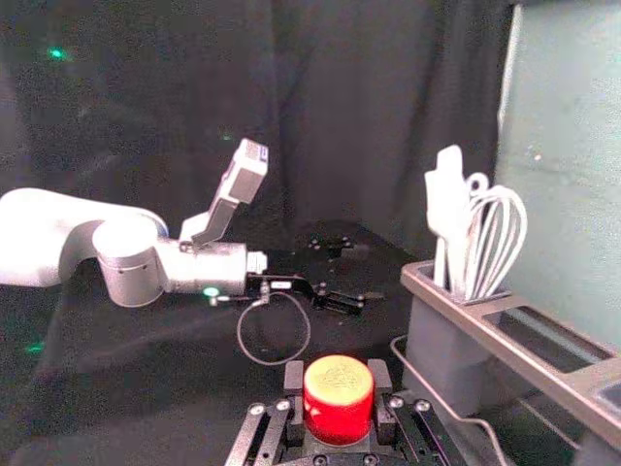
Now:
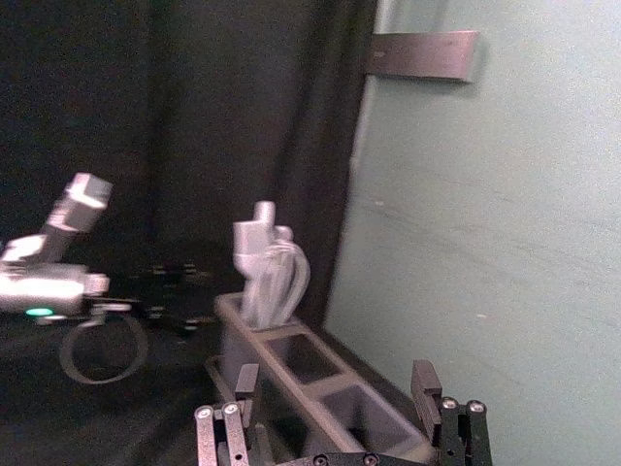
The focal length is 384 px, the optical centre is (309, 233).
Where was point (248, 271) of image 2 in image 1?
[441, 231]
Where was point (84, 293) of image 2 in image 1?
[248, 271]
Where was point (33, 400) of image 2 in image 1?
[213, 381]
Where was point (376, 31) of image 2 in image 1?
out of view
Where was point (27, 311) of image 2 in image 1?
[200, 292]
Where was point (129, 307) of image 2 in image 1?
[290, 285]
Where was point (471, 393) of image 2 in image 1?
out of view
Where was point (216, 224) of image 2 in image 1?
[350, 202]
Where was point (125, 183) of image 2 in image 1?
hidden
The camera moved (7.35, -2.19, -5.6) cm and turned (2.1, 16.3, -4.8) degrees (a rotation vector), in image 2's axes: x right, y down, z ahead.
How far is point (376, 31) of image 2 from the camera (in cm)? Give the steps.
Match in image 1: out of view, so can't triangulate
Estimated depth ~ 89.0 cm
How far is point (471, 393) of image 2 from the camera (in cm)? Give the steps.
Match in image 1: out of view, so can't triangulate
Estimated depth ~ 80.2 cm
